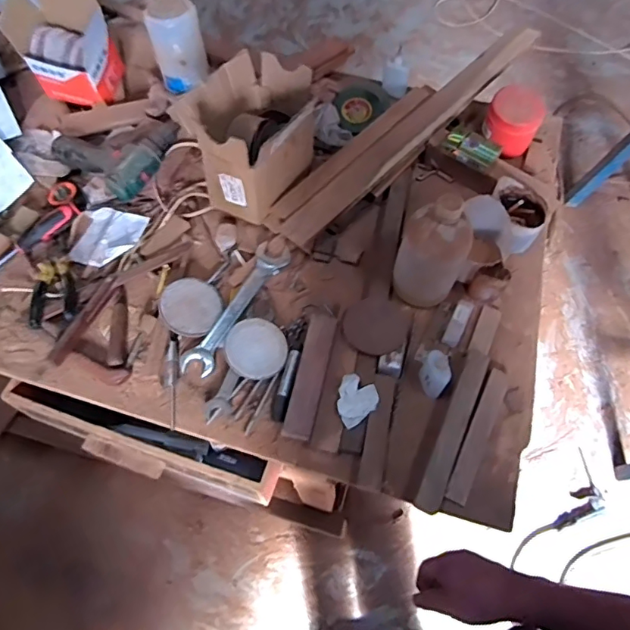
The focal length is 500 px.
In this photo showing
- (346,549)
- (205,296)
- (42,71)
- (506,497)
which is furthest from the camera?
(346,549)

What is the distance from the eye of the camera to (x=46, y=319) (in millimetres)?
789

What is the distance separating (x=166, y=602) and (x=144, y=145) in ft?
3.33

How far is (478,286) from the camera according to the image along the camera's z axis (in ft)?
2.63

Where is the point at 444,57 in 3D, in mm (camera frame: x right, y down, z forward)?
(551, -1090, 2134)

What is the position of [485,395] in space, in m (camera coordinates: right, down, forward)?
(0.249, 0.118, 0.735)

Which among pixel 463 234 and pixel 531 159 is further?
pixel 531 159

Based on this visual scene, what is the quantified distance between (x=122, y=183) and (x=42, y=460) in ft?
2.78

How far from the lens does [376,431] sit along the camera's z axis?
27.65 inches

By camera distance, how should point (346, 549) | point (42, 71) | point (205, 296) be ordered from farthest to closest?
point (346, 549), point (42, 71), point (205, 296)

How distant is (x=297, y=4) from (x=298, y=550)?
83.80 inches

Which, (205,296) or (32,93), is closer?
(205,296)

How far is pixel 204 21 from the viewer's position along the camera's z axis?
230.7 centimetres

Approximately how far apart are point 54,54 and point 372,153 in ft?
1.96

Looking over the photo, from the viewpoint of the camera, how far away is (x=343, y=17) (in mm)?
2152

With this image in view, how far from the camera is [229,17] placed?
7.050ft

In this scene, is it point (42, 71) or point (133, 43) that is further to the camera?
point (133, 43)

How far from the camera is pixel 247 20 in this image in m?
2.16

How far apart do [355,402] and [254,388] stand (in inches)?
6.03

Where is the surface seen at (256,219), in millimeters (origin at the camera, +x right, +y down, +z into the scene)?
(-100, -163, 857)

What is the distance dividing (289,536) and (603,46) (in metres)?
2.23

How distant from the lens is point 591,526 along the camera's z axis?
4.178ft

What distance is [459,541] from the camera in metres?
1.26
